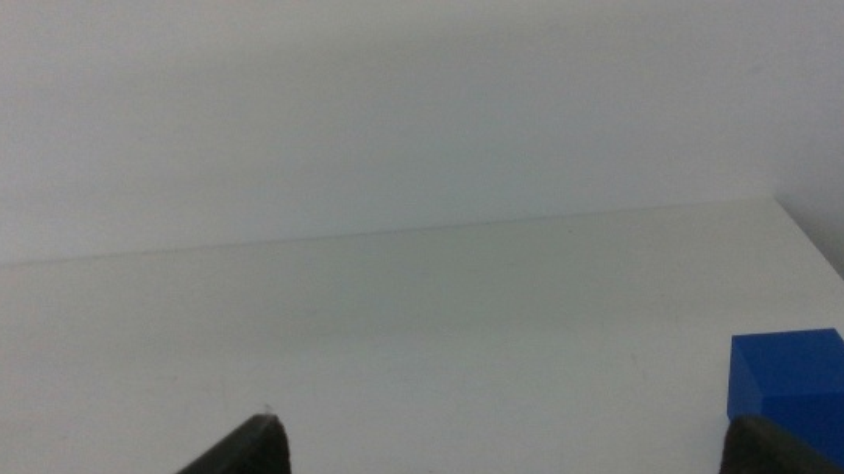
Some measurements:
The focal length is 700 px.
Prompt: gripper has to go right for the small matte blue cube?
a) No
b) Yes
Response: b

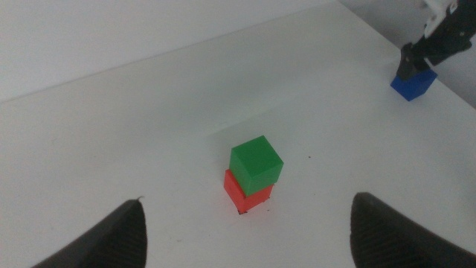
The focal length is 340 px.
Prompt: gripper has to go right for the green cube?
a) Yes
b) No
Response: a

